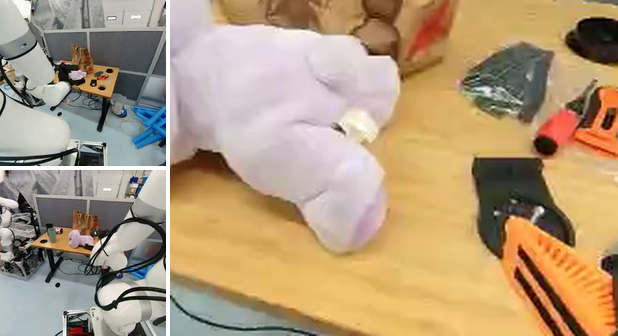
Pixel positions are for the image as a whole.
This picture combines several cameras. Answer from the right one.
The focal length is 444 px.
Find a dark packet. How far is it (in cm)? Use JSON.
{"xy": [509, 82], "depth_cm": 49.5}
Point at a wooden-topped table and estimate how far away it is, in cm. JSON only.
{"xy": [435, 214], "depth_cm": 37.6}
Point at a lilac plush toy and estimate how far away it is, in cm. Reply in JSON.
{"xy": [241, 86], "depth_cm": 32.9}
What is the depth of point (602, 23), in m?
0.585
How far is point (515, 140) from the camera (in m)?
0.443
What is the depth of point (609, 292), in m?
0.130
